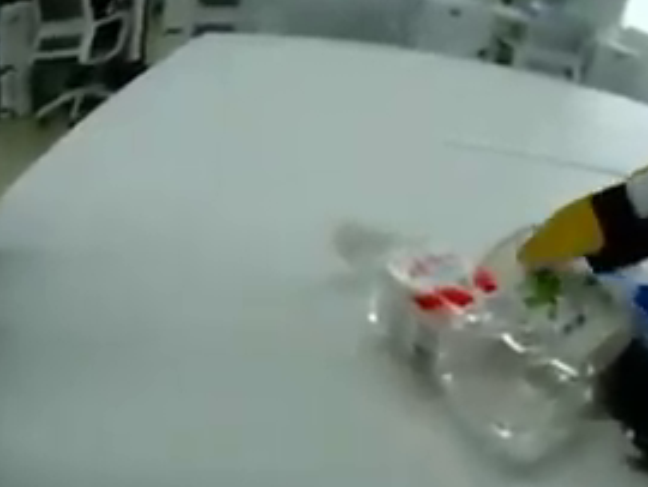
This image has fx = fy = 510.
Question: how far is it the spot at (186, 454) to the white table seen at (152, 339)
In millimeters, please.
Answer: 81mm.

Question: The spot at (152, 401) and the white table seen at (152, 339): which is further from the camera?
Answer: The white table seen at (152, 339).

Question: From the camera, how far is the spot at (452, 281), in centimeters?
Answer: 24.6cm.

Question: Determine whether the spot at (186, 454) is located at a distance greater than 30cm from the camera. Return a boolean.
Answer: False

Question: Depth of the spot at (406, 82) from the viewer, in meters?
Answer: 0.807m.

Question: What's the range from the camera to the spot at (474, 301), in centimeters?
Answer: 23.4cm.

